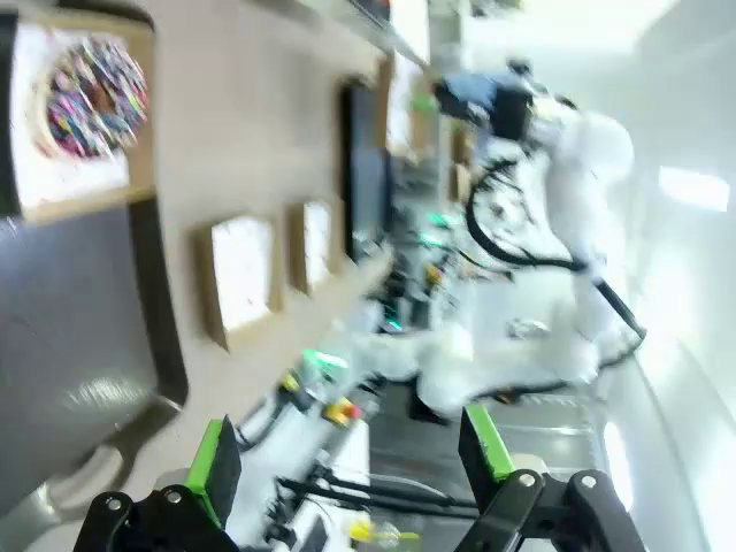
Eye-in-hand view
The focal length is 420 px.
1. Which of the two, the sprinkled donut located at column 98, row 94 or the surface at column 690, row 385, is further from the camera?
The surface at column 690, row 385
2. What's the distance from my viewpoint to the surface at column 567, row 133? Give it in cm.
About 54.8 cm
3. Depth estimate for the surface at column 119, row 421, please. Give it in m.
About 0.315 m
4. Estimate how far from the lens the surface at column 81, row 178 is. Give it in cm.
About 25.8 cm
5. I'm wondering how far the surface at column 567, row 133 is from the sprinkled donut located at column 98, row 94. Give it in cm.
About 59.2 cm
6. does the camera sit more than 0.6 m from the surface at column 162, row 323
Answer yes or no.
No
